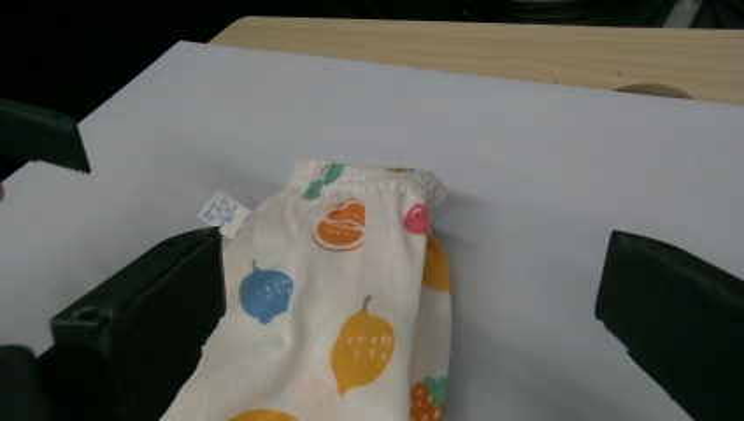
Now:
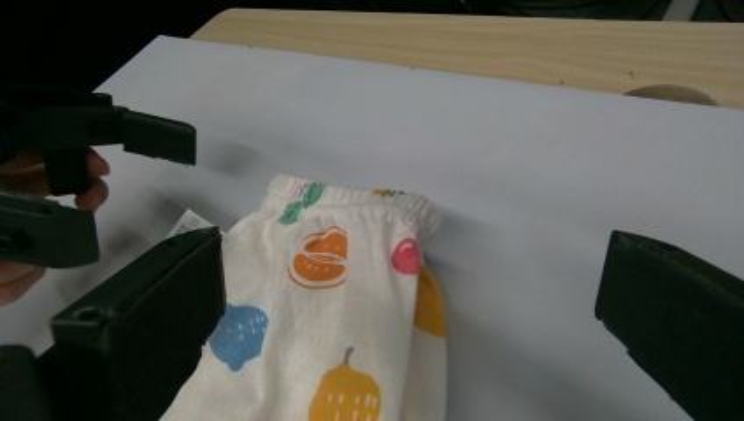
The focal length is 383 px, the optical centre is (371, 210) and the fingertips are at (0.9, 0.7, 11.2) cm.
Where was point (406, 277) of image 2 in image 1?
[416, 237]
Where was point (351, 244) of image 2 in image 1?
[368, 212]
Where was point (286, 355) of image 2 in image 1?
[310, 309]
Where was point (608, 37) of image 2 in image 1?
[599, 42]
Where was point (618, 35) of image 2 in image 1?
[608, 40]
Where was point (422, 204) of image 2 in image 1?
[429, 179]
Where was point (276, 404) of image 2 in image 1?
[301, 351]
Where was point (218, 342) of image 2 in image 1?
[248, 302]
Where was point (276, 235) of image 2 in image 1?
[300, 209]
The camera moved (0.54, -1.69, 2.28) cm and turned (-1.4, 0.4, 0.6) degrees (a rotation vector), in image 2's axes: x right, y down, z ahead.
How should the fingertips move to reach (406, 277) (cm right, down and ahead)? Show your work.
Same point in image 1: (416, 237)
Lens distortion: small
With the camera's turn undone = (416, 237) rotated by (1.4, -0.4, -0.6) degrees = (413, 227)
Disparity in y = 227 − 277 = -50 px
Pixels from centre = 227 − 210 = 17 px
Depth = (focal length × move down − pixels from centre × move ahead) ÷ disparity = (383 × (-1.69) − 17 × 2.28) ÷ (-50) = (-647.27 − 38.76) ÷ (-50) = -686.03 ÷ (-50) = 13.7 cm
Right of the camera = (x − centre x) × depth ÷ focal length = (406 − 371) × 13.7 ÷ 383 = 1.3 cm
Down from the camera = (y − centre y) × depth ÷ focal length = (277 − 210) × 13.7 ÷ 383 = 2.4 cm
From the fingertips = (right, down, depth) − fingertips = (1.3, 2.4, 13.7) − (0.9, 0.7, 11.2) = (0.4, 1.7, 2.5) cm
Is that point where the fingertips would close? no
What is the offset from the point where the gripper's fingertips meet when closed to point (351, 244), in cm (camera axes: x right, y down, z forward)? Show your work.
Same point in image 1: (368, 212)
Lens distortion: small
With the camera's turn undone = (368, 212) rotated by (1.4, -0.4, -0.6) degrees = (365, 203)
Disparity in y = 203 − 244 = -41 px
Pixels from centre = 203 − 210 = -7 px
Depth = (focal length × move down − pixels from centre × move ahead) ÷ disparity = (383 × (-1.69) − (-7) × 2.28) ÷ (-41) = (-647.27 − (-15.96)) ÷ (-41) = -631.31 ÷ (-41) = 15.4 cm
Right of the camera = (x − centre x) × depth ÷ focal length = (351 − 371) × 15.4 ÷ 383 = -0.8 cm
Down from the camera = (y − centre y) × depth ÷ focal length = (244 − 210) × 15.4 ÷ 383 = 1.4 cm
From the fingertips = (right, down, depth) − fingertips = (-0.8, 1.4, 15.4) − (0.9, 0.7, 11.2) = (-1.7, 0.7, 4.2) cm
Is that point where the fingertips would close? no
